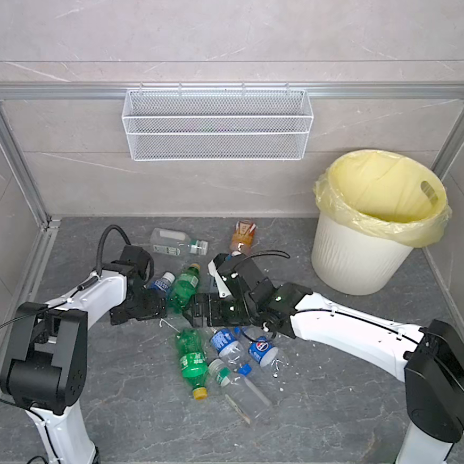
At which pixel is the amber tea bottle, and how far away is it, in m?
(243, 231), 1.122 m
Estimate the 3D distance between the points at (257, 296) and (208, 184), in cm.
59.6
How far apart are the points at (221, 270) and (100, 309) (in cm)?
21.4
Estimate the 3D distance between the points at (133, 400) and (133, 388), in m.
0.029
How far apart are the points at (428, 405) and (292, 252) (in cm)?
70.0
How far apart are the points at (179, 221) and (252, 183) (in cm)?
25.8
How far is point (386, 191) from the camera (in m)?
1.010
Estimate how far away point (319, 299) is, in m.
0.603
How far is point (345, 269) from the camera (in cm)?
97.3
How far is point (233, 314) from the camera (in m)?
0.725
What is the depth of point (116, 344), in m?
0.954
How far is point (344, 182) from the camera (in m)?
1.007
